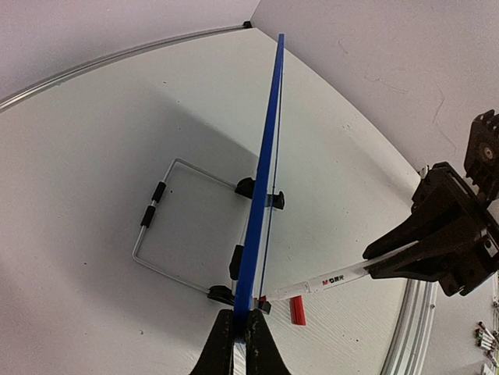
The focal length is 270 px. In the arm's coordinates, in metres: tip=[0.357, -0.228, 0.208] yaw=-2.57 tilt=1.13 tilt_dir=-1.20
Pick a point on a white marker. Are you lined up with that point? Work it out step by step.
White marker: pixel (348, 273)
Where the gripper would land if it went straight down: (168, 337)
Error right in the picture ≈ 0.087 m
Error up in the picture ≈ 0.033 m
Picture right, in the arm's axes = (cos(yaw), sin(yaw)) = (cos(-2.57), sin(-2.57)) = (-0.841, -0.541)
Picture up, in the arm's axes = (-sin(yaw), cos(yaw)) = (0.541, -0.841)
Move = error right * picture right + error up * picture up = 0.087 * (-0.841, -0.541) + 0.033 * (0.541, -0.841) = (-0.055, -0.075) m
Goal = tip + move = (0.357, -0.228) + (-0.055, -0.075) = (0.302, -0.303) m
Length of the move = sqrt((-0.055)^2 + (-0.075)^2) = 0.093 m
Lined up (within 0.02 m)? 0.093 >= 0.02, so no
